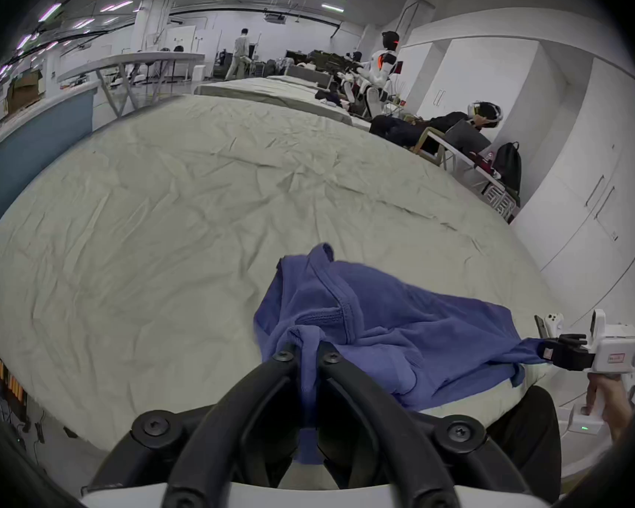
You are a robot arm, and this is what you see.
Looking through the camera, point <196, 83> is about 3.65 meters away.
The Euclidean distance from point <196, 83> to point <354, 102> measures 4.11 meters.
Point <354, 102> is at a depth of 3.62 meters.
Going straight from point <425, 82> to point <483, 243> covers 3.94 meters.
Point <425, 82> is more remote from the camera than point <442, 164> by 1.13 meters.
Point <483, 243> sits 0.53 meters from the camera.
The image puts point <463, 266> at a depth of 0.39 meters.
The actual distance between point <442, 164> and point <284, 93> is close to 1.38 meters.
